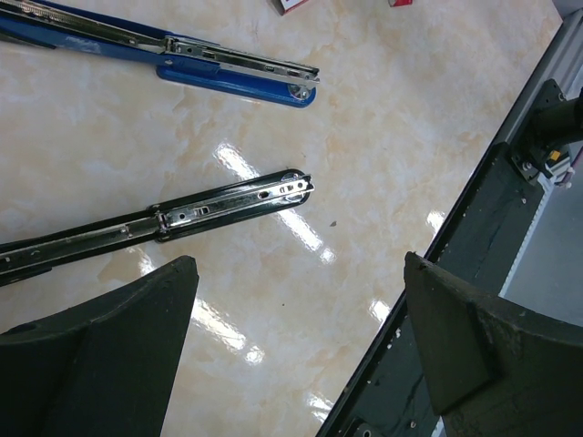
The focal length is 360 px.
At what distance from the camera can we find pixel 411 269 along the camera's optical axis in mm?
139

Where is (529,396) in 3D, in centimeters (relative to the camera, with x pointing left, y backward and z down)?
(-4.3, -6.5, 3.3)

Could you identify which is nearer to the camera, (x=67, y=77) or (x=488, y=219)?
(x=67, y=77)

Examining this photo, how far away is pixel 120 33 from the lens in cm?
26.7

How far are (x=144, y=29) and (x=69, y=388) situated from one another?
0.931 ft

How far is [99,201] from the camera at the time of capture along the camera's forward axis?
273 millimetres

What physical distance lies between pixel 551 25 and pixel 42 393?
0.82 m

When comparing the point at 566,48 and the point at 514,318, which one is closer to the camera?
the point at 514,318

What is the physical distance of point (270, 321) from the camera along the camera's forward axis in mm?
331

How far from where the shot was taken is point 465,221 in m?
0.47

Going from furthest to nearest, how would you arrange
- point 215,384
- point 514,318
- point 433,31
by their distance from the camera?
point 433,31
point 215,384
point 514,318

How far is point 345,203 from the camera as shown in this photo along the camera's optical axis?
0.38m

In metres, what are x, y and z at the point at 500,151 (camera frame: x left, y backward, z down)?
(-0.295, -0.510, -0.098)

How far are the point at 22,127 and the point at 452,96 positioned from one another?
0.48 metres

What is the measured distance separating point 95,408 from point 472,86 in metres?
0.56

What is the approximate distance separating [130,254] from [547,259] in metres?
0.58

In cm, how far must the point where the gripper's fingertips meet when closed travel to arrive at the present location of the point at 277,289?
19.4

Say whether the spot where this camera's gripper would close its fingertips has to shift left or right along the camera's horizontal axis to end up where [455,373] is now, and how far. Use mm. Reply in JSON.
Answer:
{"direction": "right", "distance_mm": 43}

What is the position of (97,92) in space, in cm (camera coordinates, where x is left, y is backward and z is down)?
(15.7, -27.8, -10.0)

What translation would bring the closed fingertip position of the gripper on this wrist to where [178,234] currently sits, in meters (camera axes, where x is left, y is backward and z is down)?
(0.095, -0.136, -0.007)

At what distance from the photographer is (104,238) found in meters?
0.25

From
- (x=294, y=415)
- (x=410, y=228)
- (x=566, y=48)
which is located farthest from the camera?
(x=566, y=48)

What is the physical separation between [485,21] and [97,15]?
0.53m

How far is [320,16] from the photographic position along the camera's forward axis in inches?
15.15

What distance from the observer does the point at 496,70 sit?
0.53m

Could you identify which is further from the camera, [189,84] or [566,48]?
[566,48]

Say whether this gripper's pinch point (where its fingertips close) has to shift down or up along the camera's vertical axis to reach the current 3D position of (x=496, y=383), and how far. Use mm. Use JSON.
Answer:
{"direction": "down", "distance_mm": 17}
